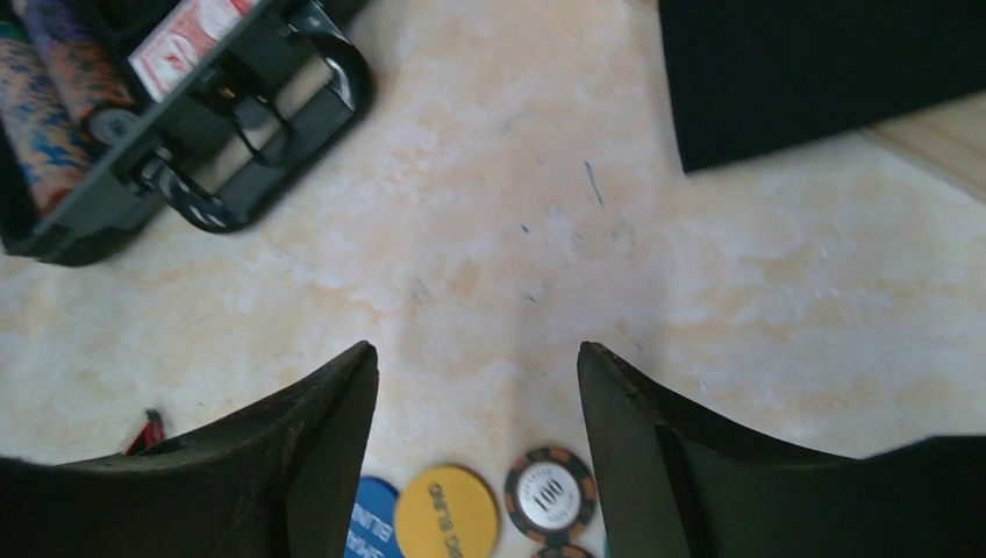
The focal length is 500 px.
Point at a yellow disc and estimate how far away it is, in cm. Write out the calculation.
Position in the image: (447, 516)
Edges: (395, 512), (498, 512)
Apparent span = 498 - 395 = 103 px
Real span ≈ 4.8 cm
Depth = focal length * real span / apparent span = 500 * 4.8 / 103 = 23.3 cm
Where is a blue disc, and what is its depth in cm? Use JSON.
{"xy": [371, 535], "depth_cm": 23.3}
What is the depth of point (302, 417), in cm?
8.9
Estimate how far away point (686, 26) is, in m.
0.193
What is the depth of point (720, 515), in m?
0.062
